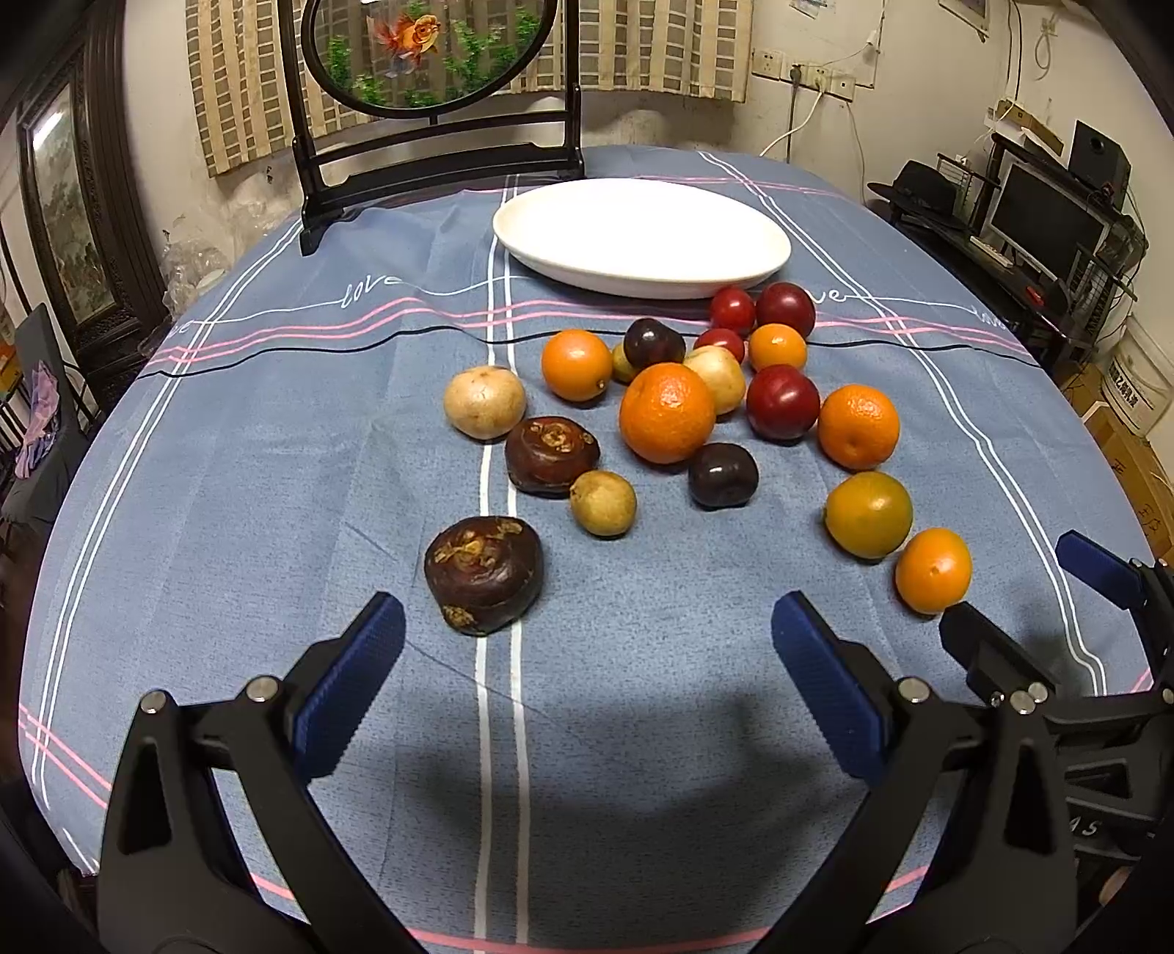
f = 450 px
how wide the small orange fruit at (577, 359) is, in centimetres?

About 3.6 centimetres

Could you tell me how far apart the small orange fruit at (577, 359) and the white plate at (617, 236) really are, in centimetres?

About 21.8 centimetres

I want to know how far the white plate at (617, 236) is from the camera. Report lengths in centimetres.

About 37.2 centimetres

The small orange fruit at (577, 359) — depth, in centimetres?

About 22.2 centimetres

